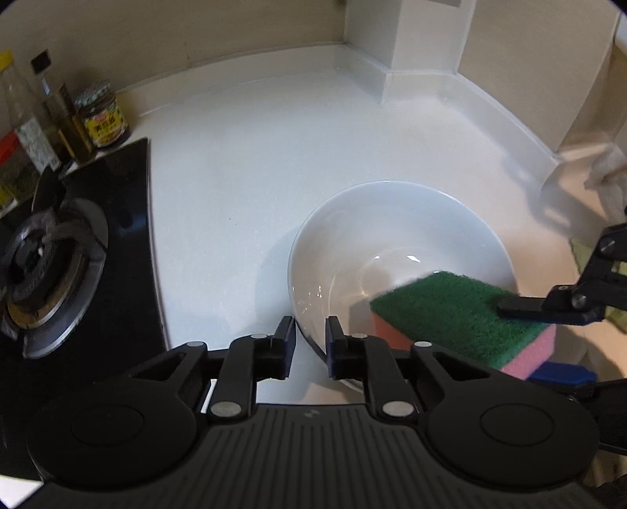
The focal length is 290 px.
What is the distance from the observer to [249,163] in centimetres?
32.7

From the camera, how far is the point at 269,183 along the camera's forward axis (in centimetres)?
31.0

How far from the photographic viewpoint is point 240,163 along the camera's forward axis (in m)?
0.327

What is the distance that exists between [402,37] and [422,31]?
0.039 m

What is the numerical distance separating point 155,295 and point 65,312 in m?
0.108

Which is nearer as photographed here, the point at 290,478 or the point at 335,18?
the point at 290,478

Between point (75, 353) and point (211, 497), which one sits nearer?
point (211, 497)

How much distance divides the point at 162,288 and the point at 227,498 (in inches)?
9.52

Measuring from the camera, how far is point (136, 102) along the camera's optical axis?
0.374 meters

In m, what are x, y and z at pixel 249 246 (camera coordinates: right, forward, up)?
(-0.060, 0.269, 0.015)

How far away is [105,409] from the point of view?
0.053 metres

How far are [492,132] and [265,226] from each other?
393 mm

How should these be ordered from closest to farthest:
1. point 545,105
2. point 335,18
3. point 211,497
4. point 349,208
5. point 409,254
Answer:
point 211,497 → point 349,208 → point 409,254 → point 545,105 → point 335,18

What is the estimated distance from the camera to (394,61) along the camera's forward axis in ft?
1.183

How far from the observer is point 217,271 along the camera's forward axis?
254mm

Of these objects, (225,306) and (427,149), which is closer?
(225,306)

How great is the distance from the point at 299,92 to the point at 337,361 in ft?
1.469

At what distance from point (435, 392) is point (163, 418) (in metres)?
0.070

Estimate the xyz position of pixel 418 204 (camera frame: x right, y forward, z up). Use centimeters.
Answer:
(7.4, 20.0, 4.1)

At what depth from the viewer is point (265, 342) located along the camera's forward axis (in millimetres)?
104

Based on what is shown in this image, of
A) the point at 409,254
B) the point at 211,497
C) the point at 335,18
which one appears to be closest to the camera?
the point at 211,497

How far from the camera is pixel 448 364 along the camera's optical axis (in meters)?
0.082

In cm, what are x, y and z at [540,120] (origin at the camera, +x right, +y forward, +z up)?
(32.6, 29.5, 20.4)
